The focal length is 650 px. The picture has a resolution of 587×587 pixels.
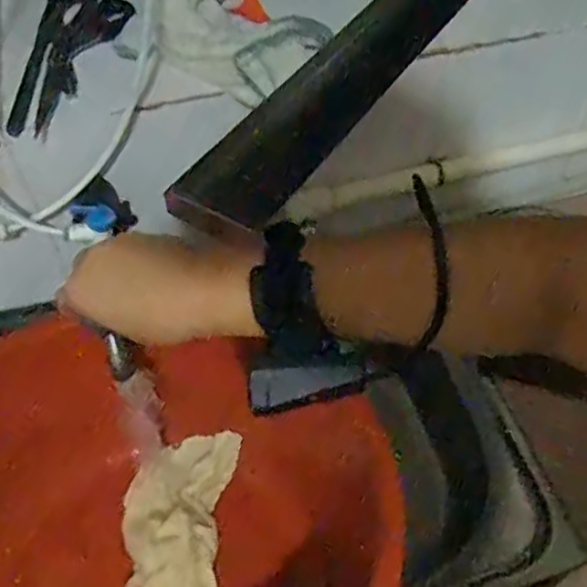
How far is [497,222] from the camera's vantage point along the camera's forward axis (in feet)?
2.357

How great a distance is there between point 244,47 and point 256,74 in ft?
0.080

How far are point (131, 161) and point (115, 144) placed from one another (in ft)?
0.175

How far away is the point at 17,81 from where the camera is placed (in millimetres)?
564

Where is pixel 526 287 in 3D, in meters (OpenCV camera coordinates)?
(0.270, -0.007, 0.741)

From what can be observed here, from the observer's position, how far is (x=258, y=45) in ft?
1.824

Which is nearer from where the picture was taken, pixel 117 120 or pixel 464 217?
pixel 117 120

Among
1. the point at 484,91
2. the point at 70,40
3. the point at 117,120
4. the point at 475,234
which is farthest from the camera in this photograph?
the point at 475,234

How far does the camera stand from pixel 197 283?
40.9 centimetres

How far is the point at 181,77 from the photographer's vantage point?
575 millimetres

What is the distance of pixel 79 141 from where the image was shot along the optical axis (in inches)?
21.55

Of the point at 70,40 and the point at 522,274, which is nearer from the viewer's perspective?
the point at 70,40

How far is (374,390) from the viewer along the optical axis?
0.664 m

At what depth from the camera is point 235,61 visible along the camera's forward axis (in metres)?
0.555

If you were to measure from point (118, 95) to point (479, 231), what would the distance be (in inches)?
16.26

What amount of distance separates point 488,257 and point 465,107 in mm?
174

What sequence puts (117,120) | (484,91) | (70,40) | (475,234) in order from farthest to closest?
(475,234), (484,91), (70,40), (117,120)

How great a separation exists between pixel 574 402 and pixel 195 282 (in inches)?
16.11

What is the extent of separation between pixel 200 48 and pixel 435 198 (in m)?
0.305

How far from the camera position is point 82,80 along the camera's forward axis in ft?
1.856

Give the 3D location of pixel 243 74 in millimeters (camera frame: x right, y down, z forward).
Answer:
(-44, -190, 559)

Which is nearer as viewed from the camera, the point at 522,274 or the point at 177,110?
the point at 177,110

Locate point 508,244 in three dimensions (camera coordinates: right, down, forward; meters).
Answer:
(0.244, -0.056, 0.723)
